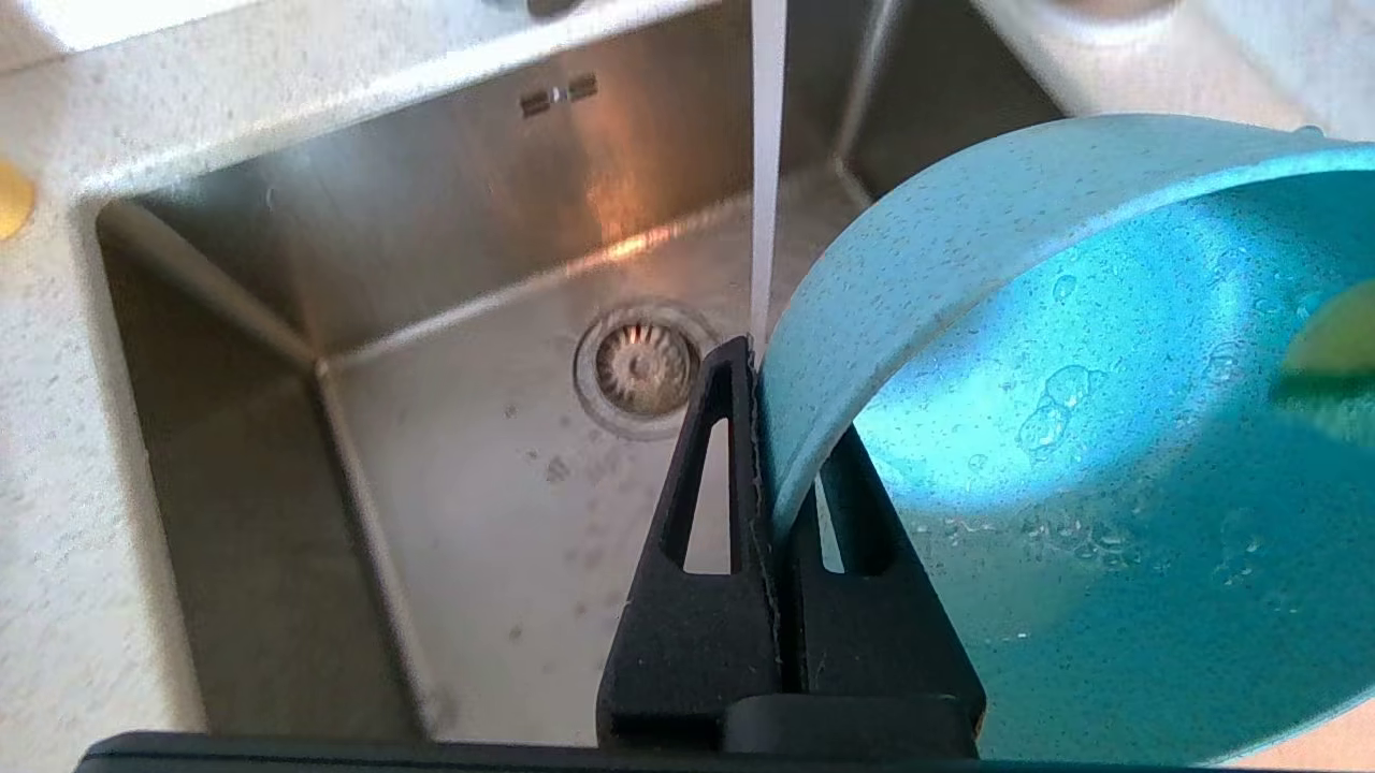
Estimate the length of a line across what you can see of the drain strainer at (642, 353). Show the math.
Real size ~ 12.1 cm
Edge pixels: (609, 429), (666, 301)
Size in the image = sqrt((666 - 609)**2 + (429 - 301)**2) = 140 px
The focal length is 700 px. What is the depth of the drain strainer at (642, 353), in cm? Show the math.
Distance from the camera = focal length * real size / size in the image = 700 * 12.1 / 140 = 60.5 cm
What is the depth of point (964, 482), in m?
0.161
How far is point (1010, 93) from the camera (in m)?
0.435
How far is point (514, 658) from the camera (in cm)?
48.2
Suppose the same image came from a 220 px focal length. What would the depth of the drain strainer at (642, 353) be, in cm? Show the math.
Distance from the camera = focal length * real size / size in the image = 220 * 12.1 / 140 = 19.0 cm
